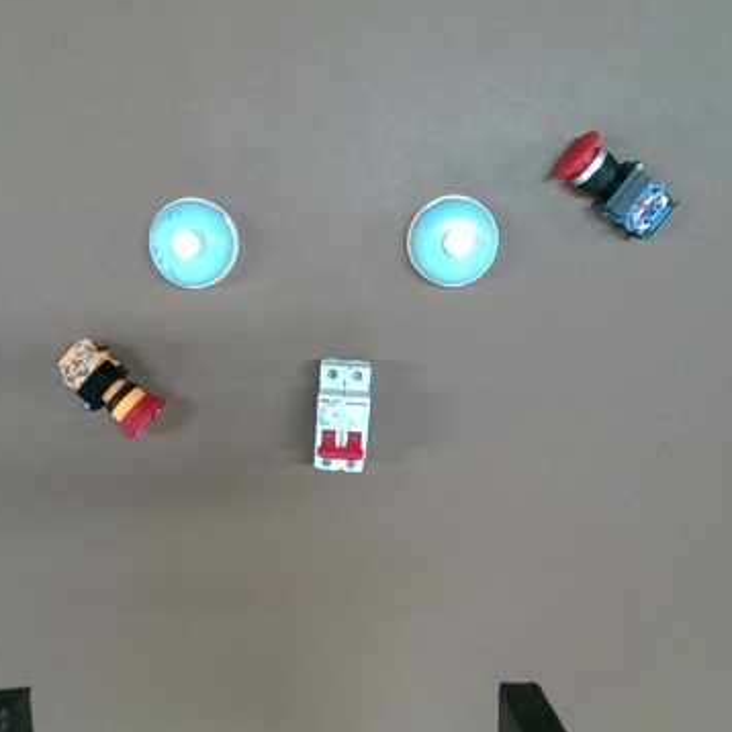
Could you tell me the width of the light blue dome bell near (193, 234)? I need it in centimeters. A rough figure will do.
Close to 6 cm.
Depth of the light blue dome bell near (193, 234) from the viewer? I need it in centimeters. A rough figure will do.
Close to 54 cm.
